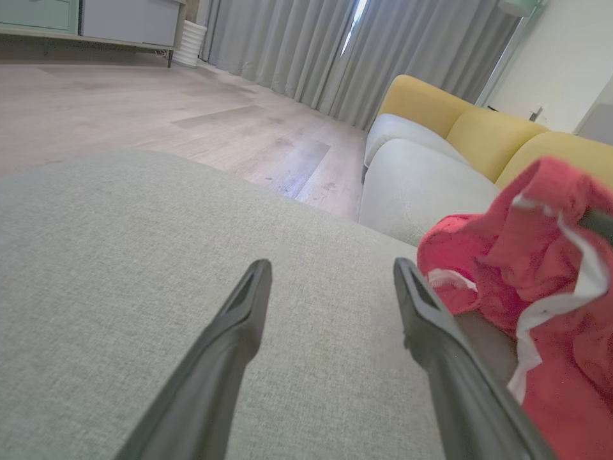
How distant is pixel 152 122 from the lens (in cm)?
150.7

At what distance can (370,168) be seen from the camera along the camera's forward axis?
1.46 m

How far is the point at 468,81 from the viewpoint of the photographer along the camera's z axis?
313.7cm

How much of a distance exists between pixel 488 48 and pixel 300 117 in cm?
202.5

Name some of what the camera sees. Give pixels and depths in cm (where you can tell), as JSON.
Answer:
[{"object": "garment", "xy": [566, 319]}, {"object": "yellow sofa", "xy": [484, 128], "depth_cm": 187.7}]

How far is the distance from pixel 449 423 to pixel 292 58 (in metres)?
3.82

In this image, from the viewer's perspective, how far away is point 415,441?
0.17 metres

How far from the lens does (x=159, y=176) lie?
35.5 centimetres

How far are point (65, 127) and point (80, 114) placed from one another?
0.17 metres

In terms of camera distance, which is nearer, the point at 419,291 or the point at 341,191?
the point at 419,291

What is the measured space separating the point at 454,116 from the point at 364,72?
126.1 centimetres

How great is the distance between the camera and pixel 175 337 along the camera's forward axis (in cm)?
18.2

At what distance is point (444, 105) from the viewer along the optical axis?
8.195 feet

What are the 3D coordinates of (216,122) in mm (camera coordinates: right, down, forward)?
(-509, -606, 1834)

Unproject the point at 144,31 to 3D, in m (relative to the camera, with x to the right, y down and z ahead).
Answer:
(-1.085, -1.334, 2.182)

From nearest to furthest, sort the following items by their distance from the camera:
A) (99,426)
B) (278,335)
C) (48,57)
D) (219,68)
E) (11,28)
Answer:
(99,426)
(278,335)
(11,28)
(48,57)
(219,68)

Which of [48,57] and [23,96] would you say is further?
[48,57]

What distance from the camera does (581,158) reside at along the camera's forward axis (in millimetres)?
1014
